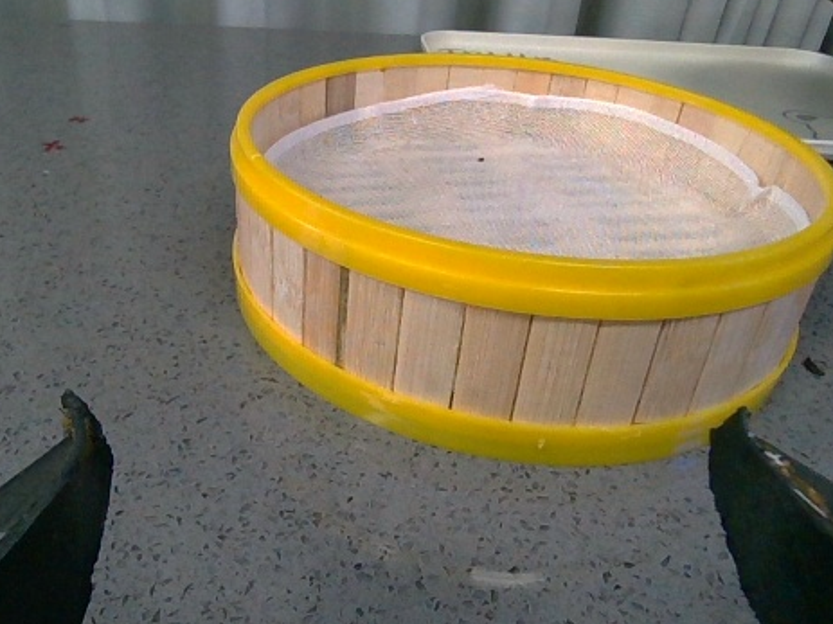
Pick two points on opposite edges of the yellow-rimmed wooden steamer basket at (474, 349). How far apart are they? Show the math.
Real size ~ 17.7 cm
Opposite edges: (238, 218), (806, 300)
Apparent size = sqrt((806 - 238)**2 + (300 - 218)**2) = 574 px
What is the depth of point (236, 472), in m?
0.203
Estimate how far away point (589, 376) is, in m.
0.194
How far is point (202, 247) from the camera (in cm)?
31.5
